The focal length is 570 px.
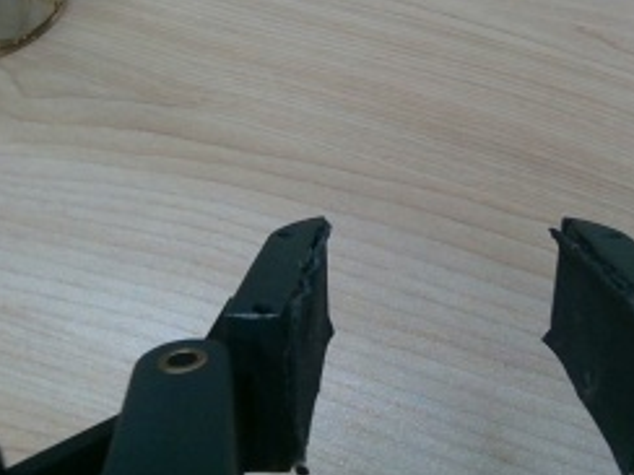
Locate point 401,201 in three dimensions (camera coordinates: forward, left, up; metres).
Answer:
(0.179, -0.027, 0.012)

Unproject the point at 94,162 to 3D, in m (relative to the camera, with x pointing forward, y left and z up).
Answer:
(0.204, 0.075, 0.026)

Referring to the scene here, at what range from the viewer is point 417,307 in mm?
159

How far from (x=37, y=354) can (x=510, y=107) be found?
0.551 ft

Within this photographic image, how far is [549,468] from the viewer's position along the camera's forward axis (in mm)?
131

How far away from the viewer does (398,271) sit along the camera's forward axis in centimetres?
16.6

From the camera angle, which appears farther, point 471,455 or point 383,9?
point 383,9

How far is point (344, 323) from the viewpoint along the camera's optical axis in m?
0.159

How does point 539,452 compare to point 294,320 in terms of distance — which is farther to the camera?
point 539,452

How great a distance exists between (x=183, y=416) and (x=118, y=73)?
193 mm

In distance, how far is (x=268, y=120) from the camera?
20.5 cm

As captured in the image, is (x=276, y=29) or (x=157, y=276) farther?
(x=276, y=29)

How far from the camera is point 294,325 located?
0.078 meters

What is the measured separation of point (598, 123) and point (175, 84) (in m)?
0.156

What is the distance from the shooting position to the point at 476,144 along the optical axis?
0.617 ft

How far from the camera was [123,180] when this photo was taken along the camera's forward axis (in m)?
0.198

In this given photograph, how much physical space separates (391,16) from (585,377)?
0.182 m

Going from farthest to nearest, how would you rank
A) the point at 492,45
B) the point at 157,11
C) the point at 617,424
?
1. the point at 157,11
2. the point at 492,45
3. the point at 617,424

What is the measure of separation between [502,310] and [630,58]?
0.398ft

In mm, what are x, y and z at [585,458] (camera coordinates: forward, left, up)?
(131, -66, -54)

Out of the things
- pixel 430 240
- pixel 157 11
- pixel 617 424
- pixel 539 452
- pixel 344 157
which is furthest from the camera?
pixel 157 11

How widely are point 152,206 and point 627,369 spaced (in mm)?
154

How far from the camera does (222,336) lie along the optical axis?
7.8cm
